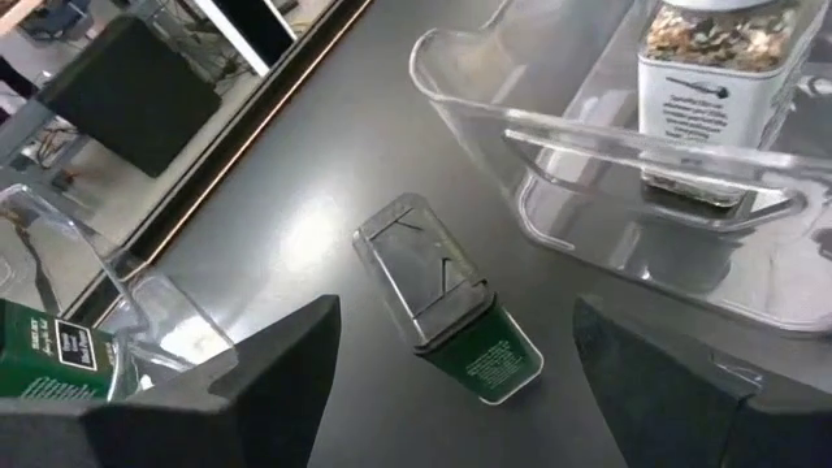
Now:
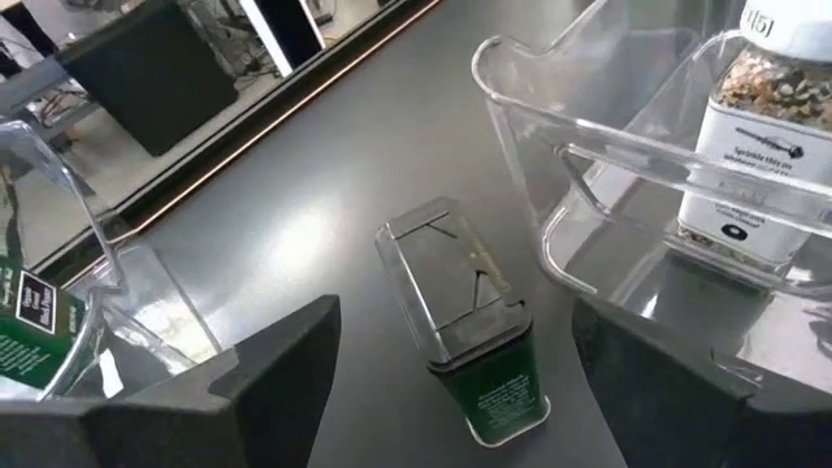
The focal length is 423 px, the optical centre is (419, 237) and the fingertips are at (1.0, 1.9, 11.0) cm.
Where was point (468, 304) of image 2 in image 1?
[437, 290]
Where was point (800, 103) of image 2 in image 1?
[715, 48]
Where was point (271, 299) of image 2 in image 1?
[283, 304]
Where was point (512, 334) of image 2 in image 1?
[478, 311]
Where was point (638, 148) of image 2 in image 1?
[574, 132]
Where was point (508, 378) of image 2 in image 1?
[489, 346]
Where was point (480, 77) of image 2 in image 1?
[418, 78]
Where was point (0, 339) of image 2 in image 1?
[52, 384]
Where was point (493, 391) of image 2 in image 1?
[478, 360]
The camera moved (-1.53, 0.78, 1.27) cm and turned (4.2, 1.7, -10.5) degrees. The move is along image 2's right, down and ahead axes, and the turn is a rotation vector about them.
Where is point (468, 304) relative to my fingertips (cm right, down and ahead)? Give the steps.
In image 1: (437, 290)
Lens distortion: small
Corrected for the turn = (437, 290) rotated by (-4.2, -1.7, 10.5) degrees = (412, 323)
Shift in x = 412 − 468 = -56 px
Pixels from centre = 412 − 419 = -7 px
Depth = (focal length × move right − pixels from centre × move ahead) ÷ shift = (423 × (-1.53) − (-7) × 1.27) ÷ (-56) = (-647.19 − (-8.89)) ÷ (-56) = -638.3 ÷ (-56) = 11.4 cm
Right of the camera = (x − centre x) × depth ÷ focal length = (468 − 419) × 11.4 ÷ 423 = 1.3 cm
Down from the camera = (y − centre y) × depth ÷ focal length = (304 − 237) × 11.4 ÷ 423 = 1.8 cm
Offset = (right, down, depth) − fingertips = (1.3, 1.8, 11.4) − (1.0, 1.9, 11.0) = (0.3, -0.1, 0.4) cm
Between the fingers? yes
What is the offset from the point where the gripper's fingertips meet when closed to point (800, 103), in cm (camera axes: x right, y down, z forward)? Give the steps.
In image 1: (715, 48)
Lens distortion: small
Corrected for the turn = (715, 48) rotated by (-4.2, -1.7, 10.5) degrees = (715, 140)
Shift in x = 715 − 800 = -85 px
Pixels from centre = 715 − 419 = 296 px
Depth = (focal length × move right − pixels from centre × move ahead) ÷ shift = (423 × (-1.53) − 296 × 1.27) ÷ (-85) = (-647.19 − 375.92) ÷ (-85) = -1023.11 ÷ (-85) = 12.0 cm
Right of the camera = (x − centre x) × depth ÷ focal length = (800 − 419) × 12.0 ÷ 423 = 10.8 cm
Down from the camera = (y − centre y) × depth ÷ focal length = (103 − 237) × 12.0 ÷ 423 = -3.8 cm
Offset = (right, down, depth) − fingertips = (10.8, -3.8, 12.0) − (1.0, 1.9, 11.0) = (9.8, -5.7, 1.0) cm
Between the fingers? no
